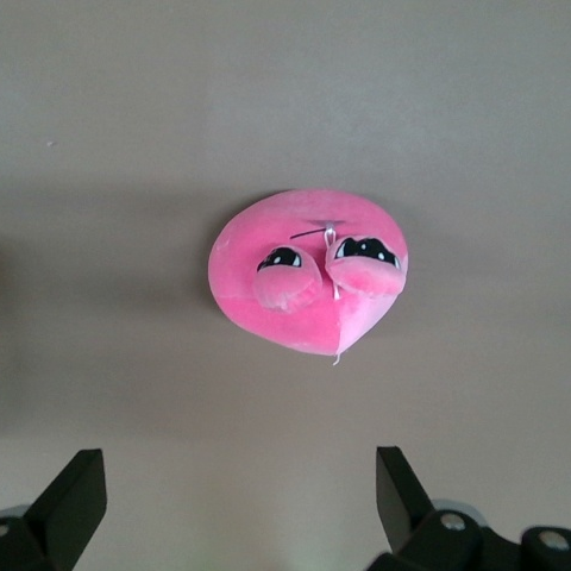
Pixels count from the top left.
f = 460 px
Question: How far ahead of your fingertips is the pink toy near [307, 267], counting only the way the gripper faces? I need it in centimeters. Return JSON.
Answer: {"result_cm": 17.1}

Question: lateral offset of the pink toy near [307, 267] from the gripper fingers? I need it in centimeters. Return JSON. Positive means right.
Answer: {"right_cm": 3.8}

